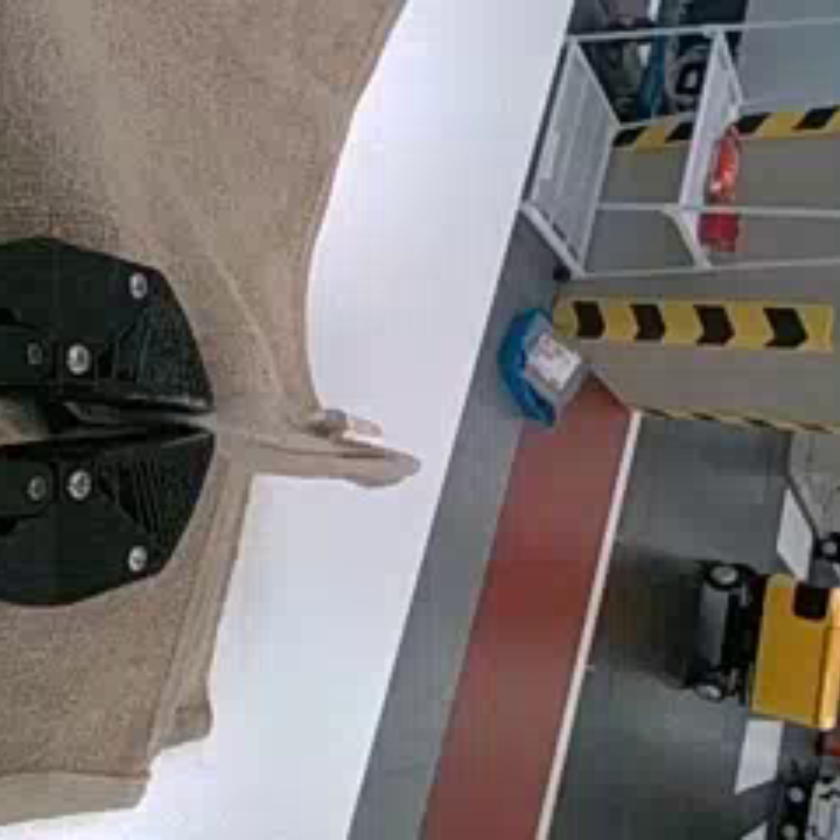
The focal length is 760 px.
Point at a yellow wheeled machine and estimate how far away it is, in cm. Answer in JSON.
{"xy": [771, 628], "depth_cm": 396.9}
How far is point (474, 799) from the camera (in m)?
2.23
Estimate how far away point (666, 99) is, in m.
2.42
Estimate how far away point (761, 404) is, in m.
2.50
